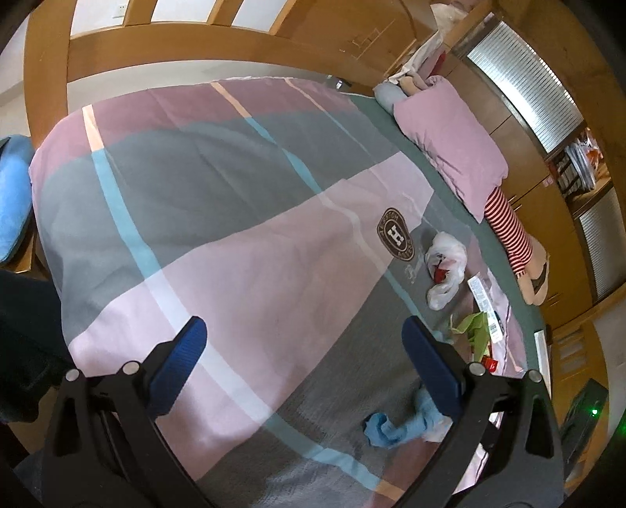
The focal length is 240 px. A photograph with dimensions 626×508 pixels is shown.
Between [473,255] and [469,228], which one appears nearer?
[473,255]

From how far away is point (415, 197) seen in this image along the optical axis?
43.3 centimetres

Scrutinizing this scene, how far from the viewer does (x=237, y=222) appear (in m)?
0.20

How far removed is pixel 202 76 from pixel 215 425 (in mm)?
452

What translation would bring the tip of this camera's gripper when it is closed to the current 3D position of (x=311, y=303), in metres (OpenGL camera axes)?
(0.007, -0.010, -0.071)

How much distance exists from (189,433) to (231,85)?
0.45 meters

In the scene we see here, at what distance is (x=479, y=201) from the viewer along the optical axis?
657 mm

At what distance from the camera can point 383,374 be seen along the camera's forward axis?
0.659 feet

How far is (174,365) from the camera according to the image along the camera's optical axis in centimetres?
7.4

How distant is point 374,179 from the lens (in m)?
0.37

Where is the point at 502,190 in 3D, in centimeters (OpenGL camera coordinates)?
(109.2, 33.3, -94.6)

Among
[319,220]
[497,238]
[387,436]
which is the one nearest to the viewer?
[387,436]

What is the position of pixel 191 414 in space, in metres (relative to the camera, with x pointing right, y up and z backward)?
(-0.072, -0.104, -0.116)

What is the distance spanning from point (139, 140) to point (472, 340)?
513 millimetres

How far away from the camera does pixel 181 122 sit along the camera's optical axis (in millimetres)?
227

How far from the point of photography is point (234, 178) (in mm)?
226

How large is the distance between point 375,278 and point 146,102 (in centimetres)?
36.0

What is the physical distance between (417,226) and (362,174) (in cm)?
12.7

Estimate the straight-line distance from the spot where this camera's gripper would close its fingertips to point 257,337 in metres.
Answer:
0.06

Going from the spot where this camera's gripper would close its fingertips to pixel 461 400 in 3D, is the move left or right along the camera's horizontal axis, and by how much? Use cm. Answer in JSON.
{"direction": "right", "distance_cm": 5.2}

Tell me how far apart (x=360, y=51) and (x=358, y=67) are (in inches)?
2.81

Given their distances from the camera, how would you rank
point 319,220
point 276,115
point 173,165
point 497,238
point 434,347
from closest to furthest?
point 434,347 < point 173,165 < point 319,220 < point 276,115 < point 497,238

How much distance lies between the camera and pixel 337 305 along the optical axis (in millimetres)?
214

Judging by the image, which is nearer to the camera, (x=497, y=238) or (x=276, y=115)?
(x=276, y=115)

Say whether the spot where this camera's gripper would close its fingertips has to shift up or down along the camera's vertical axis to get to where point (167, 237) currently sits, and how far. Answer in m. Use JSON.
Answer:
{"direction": "up", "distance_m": 0.046}

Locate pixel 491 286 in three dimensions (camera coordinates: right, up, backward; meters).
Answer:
(0.465, -0.087, -0.456)

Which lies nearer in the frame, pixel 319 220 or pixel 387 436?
pixel 387 436
